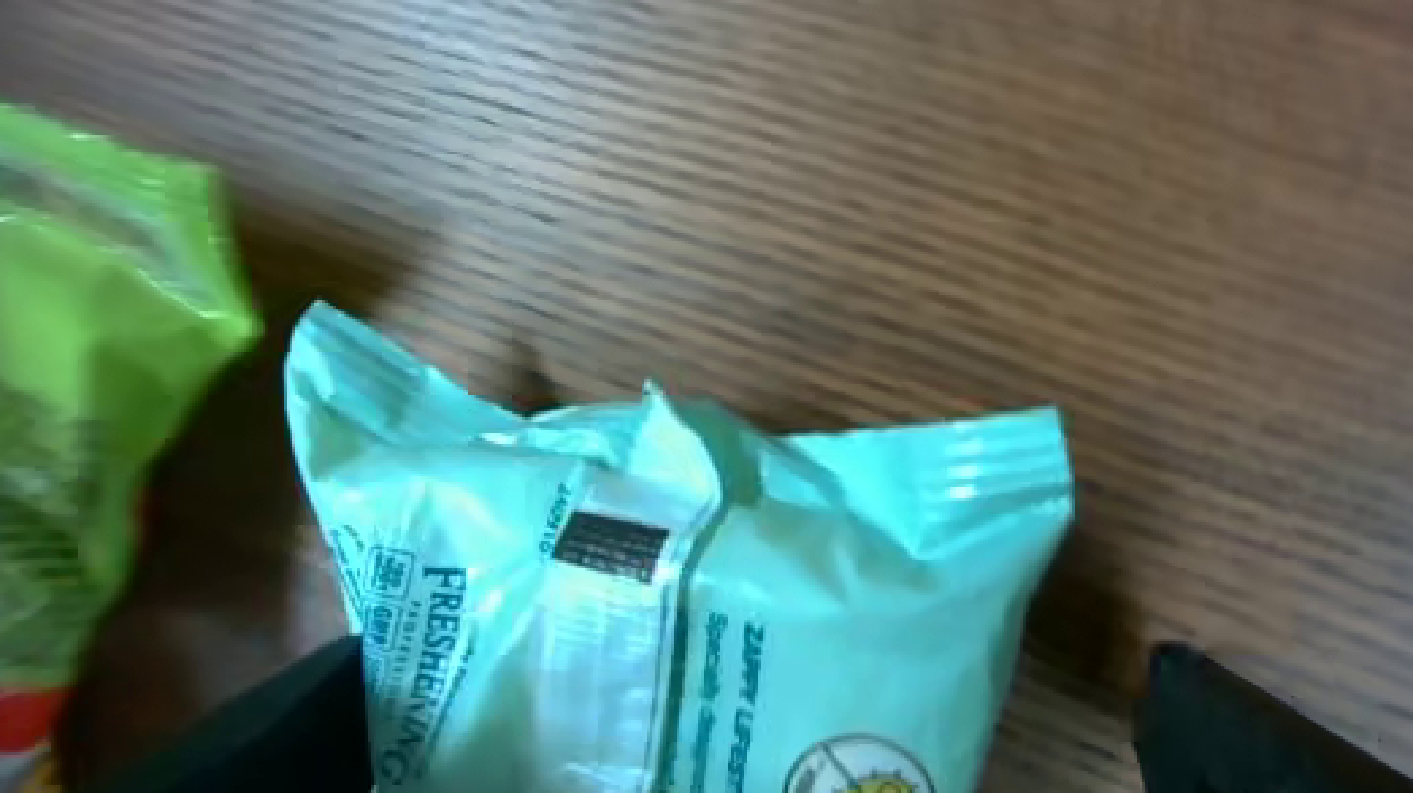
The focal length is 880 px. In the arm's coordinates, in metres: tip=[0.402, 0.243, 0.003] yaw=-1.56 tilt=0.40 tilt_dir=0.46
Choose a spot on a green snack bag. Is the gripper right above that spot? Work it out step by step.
Green snack bag: pixel (82, 318)
Going straight down, the gripper lands at: (761, 682)
Gap right in the image: about -0.080 m
Gap up in the image: about 0.039 m
Image right, in the arm's axes = (cos(yaw), sin(yaw)) = (cos(-1.56), sin(-1.56)) = (0.011, -1.000)
Image up, in the arm's axes = (-sin(yaw), cos(yaw)) = (1.000, 0.011)
Move = gap right * image right + gap up * image up = -0.080 * (0.011, -1.000) + 0.039 * (1.000, 0.011) = (0.038, 0.080) m
Goal = tip + move = (0.402, 0.243) + (0.038, 0.080) = (0.440, 0.323) m
Length of the move = sqrt(0.038^2 + 0.080^2) = 0.089 m
Lined up (within 0.02 m)? 0.089 >= 0.02, so no
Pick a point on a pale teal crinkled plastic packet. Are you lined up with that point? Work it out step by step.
Pale teal crinkled plastic packet: pixel (683, 607)
Going straight down, the gripper lands at: (761, 682)
Gap right in the image: about -0.003 m
Gap up in the image: about 0.016 m
Image right, in the arm's axes = (cos(yaw), sin(yaw)) = (cos(-1.56), sin(-1.56)) = (0.011, -1.000)
Image up, in the arm's axes = (-sin(yaw), cos(yaw)) = (1.000, 0.011)
Move = gap right * image right + gap up * image up = -0.003 * (0.011, -1.000) + 0.016 * (1.000, 0.011) = (0.016, 0.003) m
Goal = tip + move = (0.402, 0.243) + (0.016, 0.003) = (0.418, 0.246) m
Length of the move = sqrt(0.016^2 + 0.003^2) = 0.016 m
Lined up (within 0.02 m)? 0.016 < 0.02, so yes
